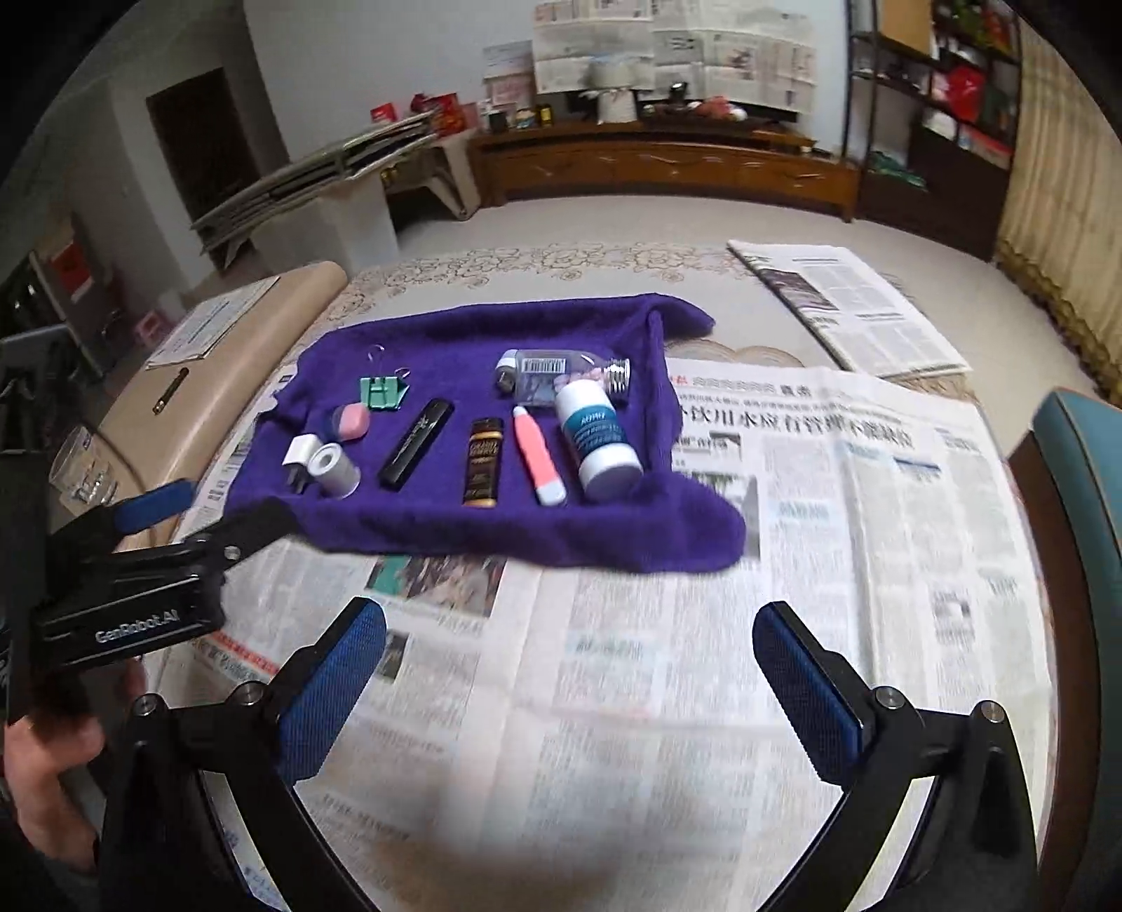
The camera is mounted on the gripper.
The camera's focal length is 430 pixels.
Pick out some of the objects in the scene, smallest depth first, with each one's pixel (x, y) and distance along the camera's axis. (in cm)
newspaper: [522, 735]; 19.0 cm
purple towel: [670, 521]; 21.7 cm
white bottle: [609, 468]; 23.5 cm
pink eraser: [550, 489]; 25.8 cm
white tape roll: [329, 466]; 27.0 cm
black marker: [404, 459]; 28.9 cm
clear plastic bottle: [534, 377]; 29.3 cm
pink eraser: [350, 422]; 31.2 cm
green binder clip: [379, 393]; 33.5 cm
newspaper: [864, 322]; 34.8 cm
wooden tv cabinet: [660, 155]; 149.1 cm

